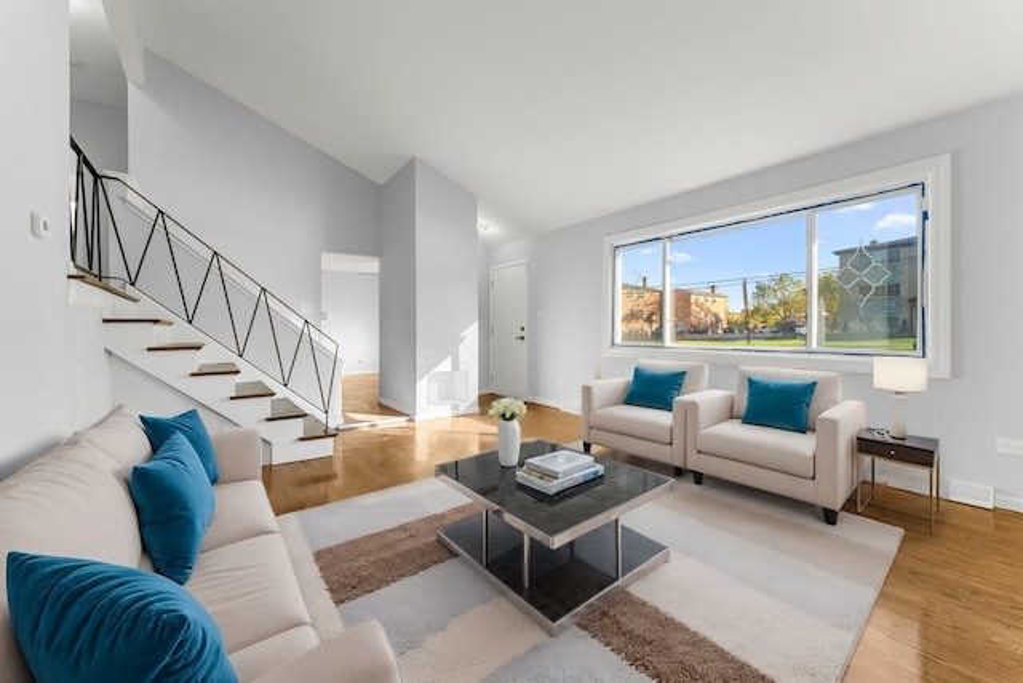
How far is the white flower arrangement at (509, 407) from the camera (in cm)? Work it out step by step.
Edges: (489, 409), (526, 409)
True size: about 20.6 cm
Size in pixels = 526 - 489 = 37 px
Focal length: about 440 px
Depth = focal length * true size / size in pixels = 440 * 20.6 / 37 = 245.0 cm
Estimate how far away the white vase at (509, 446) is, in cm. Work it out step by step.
Edges: (509, 420), (509, 467)
True size: about 26.7 cm
Size in pixels = 467 - 420 = 47 px
Depth = focal length * true size / size in pixels = 440 * 26.7 / 47 = 250.0 cm
